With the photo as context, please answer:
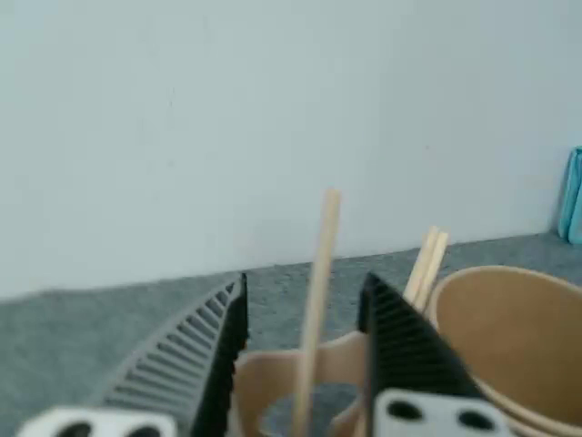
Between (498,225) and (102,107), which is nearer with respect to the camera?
(102,107)

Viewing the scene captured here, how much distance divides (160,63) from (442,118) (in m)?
0.266

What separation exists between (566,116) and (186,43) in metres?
0.389

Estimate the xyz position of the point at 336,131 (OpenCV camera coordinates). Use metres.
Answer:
(0.052, -0.077, 0.387)

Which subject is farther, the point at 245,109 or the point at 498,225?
the point at 498,225

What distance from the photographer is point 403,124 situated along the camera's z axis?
1.313ft

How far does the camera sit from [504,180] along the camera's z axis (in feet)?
1.516

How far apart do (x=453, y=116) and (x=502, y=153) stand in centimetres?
8.3

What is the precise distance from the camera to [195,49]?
32.6 cm

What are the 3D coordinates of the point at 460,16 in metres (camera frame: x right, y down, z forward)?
(0.154, -0.170, 0.358)

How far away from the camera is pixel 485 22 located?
36.5 centimetres

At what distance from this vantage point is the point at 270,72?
34.7 centimetres

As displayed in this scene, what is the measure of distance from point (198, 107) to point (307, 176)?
0.400 ft

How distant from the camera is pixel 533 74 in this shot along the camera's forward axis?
399 millimetres

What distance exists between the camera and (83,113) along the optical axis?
0.328 m

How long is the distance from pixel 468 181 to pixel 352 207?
134mm

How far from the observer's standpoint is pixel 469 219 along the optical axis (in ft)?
1.571

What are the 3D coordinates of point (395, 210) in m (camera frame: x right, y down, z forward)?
(0.122, -0.004, 0.448)

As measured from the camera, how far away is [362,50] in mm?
355

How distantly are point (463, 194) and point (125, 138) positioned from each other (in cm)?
35.2

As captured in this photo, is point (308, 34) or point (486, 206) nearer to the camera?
point (308, 34)
